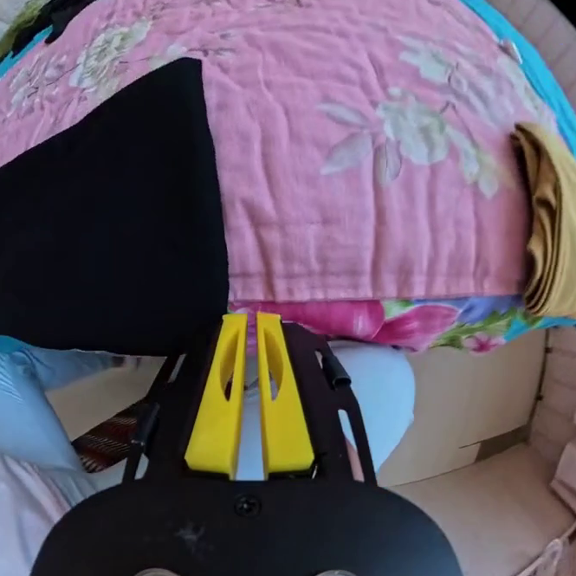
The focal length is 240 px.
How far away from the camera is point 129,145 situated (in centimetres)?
20.0

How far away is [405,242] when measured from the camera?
0.702ft

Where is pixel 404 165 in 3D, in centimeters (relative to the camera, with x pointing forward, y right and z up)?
(21.1, 11.6, 11.9)

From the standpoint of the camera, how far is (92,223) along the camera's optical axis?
20.3 cm

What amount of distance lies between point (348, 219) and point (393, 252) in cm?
5.1

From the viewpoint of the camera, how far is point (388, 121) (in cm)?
21.4

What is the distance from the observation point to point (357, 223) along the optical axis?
211 mm

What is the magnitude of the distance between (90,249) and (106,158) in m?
0.10

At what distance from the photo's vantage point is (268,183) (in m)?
0.21

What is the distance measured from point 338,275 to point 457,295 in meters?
0.13

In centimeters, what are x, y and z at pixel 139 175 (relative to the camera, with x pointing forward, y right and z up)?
(20.3, -14.5, 12.0)

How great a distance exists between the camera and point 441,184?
0.692 ft

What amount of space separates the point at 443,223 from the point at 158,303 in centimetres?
28.8

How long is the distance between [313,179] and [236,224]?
0.08m

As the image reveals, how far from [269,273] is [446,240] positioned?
0.577 feet

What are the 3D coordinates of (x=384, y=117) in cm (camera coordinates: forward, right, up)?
(21.4, 10.6, 17.7)

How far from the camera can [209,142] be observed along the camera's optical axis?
0.20m

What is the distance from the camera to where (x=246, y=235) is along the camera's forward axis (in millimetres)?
210
